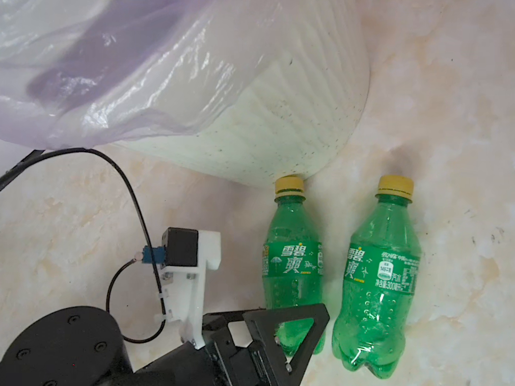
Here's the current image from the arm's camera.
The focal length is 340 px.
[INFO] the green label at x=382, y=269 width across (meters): 0.029
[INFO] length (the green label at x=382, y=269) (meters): 0.057
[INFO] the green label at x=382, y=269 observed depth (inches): 10.9
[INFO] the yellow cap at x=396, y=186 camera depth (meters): 0.297
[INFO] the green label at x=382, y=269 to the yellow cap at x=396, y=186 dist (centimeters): 7.0
